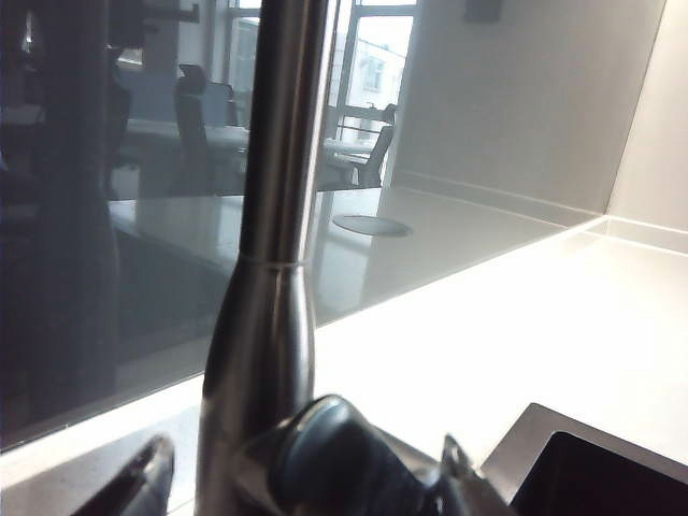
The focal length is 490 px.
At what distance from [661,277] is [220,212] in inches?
34.62

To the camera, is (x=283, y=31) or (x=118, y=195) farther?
(x=118, y=195)

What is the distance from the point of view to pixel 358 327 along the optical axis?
362 mm

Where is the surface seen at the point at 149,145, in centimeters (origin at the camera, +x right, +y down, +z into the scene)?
(-8.6, -4.8, 20.7)

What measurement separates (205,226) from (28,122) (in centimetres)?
8.9

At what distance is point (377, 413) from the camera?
347 mm

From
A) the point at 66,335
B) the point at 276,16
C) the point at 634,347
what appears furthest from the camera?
the point at 634,347

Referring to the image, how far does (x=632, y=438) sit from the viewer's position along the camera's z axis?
0.36 meters

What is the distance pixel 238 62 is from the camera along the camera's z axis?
23.2 cm

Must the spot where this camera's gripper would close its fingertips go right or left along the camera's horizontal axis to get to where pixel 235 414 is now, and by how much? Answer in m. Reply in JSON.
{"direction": "left", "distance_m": 0.031}

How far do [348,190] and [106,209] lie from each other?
0.17m

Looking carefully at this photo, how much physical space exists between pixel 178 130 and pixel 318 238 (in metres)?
0.13

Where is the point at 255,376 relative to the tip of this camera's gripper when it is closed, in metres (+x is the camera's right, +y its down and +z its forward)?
(-0.024, 0.002, 0.069)

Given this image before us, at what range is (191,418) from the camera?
0.23m

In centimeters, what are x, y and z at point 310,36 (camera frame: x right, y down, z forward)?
(-1.3, -6.6, 14.4)

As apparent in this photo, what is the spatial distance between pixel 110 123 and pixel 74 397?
117 mm

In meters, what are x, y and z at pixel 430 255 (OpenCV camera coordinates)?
(0.074, -0.004, 0.465)

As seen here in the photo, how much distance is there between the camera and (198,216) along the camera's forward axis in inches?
9.35

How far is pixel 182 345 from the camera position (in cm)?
25.1

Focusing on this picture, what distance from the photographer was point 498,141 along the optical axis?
1.729ft

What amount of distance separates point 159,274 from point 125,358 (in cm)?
4.1

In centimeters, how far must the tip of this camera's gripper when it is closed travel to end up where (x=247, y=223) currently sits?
8.7

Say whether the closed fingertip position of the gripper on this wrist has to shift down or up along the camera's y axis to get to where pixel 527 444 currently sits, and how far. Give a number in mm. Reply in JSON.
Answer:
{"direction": "down", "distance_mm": 85}

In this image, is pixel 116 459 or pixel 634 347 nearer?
pixel 116 459

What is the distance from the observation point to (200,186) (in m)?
0.23

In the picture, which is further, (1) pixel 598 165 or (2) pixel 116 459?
(1) pixel 598 165

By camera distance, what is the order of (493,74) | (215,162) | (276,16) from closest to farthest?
(276,16) → (215,162) → (493,74)
